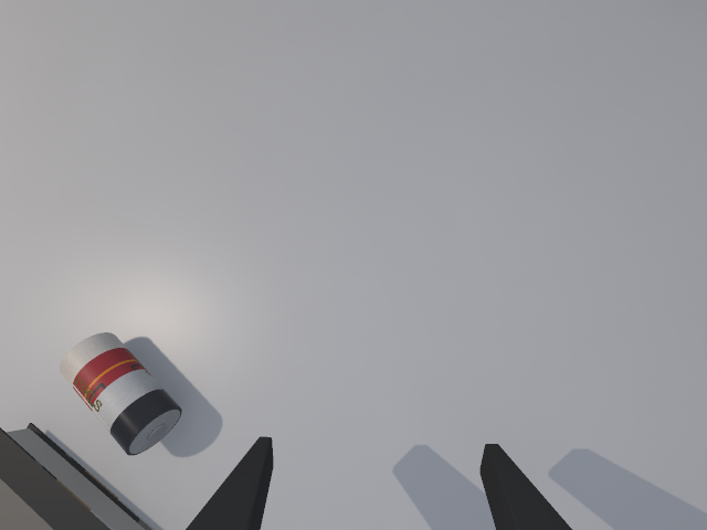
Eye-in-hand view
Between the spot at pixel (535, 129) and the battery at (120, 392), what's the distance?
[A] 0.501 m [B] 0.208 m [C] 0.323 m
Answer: B
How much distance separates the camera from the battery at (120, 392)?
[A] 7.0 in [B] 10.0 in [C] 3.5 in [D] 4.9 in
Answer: A
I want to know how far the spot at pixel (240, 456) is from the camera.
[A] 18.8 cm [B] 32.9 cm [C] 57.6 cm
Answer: A
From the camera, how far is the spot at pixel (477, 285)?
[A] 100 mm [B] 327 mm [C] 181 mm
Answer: C
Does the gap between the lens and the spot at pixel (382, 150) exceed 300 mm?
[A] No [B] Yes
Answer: A
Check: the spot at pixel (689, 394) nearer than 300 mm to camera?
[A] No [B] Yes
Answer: B
